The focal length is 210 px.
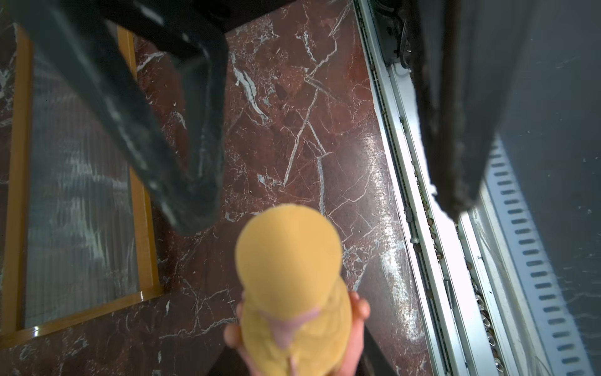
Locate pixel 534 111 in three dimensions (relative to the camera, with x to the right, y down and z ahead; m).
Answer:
(0.307, -0.093, 0.275)

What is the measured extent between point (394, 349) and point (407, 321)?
31mm

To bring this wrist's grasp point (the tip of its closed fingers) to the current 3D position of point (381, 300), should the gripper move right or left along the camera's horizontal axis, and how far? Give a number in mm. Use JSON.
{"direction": "right", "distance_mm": 94}

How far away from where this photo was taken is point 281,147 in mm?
295

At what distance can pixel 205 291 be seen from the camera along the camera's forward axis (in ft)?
0.850

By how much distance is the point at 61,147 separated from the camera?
1.042 ft

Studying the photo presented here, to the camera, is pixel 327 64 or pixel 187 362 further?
pixel 327 64

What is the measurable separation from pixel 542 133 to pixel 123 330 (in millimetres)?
571

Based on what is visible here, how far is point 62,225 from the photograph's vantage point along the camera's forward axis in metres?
0.289

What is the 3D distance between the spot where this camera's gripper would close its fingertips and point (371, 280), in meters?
0.182

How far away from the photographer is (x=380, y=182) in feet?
0.899

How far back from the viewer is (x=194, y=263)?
268 millimetres

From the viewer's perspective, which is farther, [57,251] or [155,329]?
[57,251]

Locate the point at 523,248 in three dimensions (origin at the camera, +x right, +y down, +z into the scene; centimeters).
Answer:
(25.7, 6.6, 24.1)

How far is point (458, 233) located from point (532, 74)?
9.29 inches

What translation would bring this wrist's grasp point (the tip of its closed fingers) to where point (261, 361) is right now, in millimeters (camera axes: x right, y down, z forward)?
(-9, -14, -48)

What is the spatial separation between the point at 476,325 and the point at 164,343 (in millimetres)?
355

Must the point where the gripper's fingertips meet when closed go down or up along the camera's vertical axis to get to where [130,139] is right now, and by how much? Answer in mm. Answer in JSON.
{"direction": "up", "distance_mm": 62}

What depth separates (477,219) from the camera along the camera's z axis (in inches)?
9.93

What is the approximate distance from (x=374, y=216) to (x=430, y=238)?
6.9 centimetres

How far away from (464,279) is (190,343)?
1.067 ft

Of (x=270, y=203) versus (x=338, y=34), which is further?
(x=338, y=34)

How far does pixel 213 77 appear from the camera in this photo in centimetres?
8.6

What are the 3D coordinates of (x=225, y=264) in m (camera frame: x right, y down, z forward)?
(-0.094, 0.091, 0.265)

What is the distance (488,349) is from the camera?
22.4 cm
